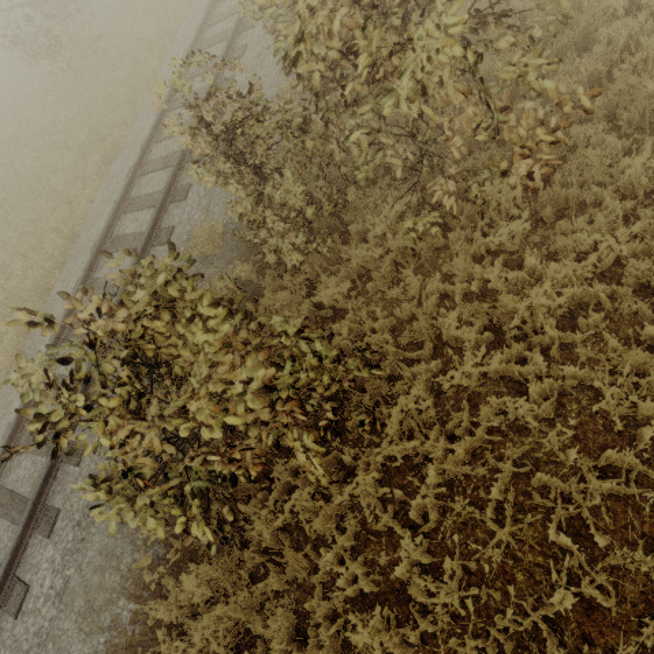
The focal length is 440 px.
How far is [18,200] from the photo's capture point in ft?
44.7

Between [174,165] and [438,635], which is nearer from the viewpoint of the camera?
[438,635]

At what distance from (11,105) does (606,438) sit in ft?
83.8

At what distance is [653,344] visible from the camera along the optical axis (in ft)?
15.1

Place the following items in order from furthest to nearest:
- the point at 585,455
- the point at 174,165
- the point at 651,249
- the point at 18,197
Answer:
the point at 18,197
the point at 174,165
the point at 651,249
the point at 585,455

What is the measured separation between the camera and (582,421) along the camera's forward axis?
459 centimetres

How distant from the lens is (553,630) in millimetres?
3987

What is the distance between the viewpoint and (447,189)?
211 inches

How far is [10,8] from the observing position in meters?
15.9

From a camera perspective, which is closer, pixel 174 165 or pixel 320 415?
pixel 320 415

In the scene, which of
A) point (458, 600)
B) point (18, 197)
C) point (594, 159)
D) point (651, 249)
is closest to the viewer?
point (458, 600)

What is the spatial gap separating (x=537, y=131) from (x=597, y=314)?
2.08 metres

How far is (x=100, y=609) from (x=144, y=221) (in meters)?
6.87

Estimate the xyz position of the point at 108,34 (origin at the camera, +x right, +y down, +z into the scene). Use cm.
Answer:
(-830, -1107, 1627)

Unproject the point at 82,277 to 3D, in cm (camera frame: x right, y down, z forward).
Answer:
(-500, -100, 873)

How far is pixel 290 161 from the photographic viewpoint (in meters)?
5.53

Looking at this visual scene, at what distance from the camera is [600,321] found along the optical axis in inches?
194

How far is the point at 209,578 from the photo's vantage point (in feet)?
17.0

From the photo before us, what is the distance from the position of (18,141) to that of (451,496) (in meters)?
19.5

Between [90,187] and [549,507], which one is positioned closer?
[549,507]

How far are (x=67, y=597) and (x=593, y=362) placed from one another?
24.1 feet

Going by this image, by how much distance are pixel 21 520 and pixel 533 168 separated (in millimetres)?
8634

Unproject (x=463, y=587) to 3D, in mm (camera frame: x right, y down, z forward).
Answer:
(1356, 2607, 4414)
